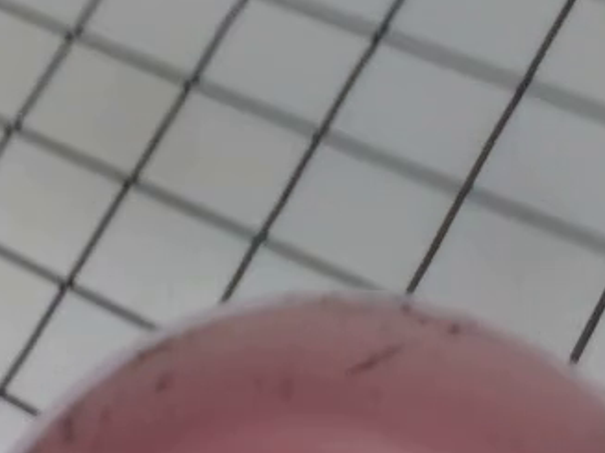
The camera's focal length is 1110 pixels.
- For this image, determine the depth of the point at [354, 267]. Give it in cm. Return JSON.
- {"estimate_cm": 33.0}
- how far is it the point at [43, 163] to the point at [561, 76]
Give it in cm. Return JSON.
- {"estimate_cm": 16.1}
- distance camera the point at [404, 269]
Give it in cm. Return JSON.
- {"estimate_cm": 32.9}
- depth of the point at [43, 163]
Give it in cm. Return JSON.
- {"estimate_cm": 35.0}
- How far back from the lens is the point at [561, 76], in cm? Return JSON.
- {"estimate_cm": 34.5}
- Calculate the distance from the point at [404, 269] to the point at [21, 346]. Give it in cm. Return JSON.
- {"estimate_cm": 11.7}
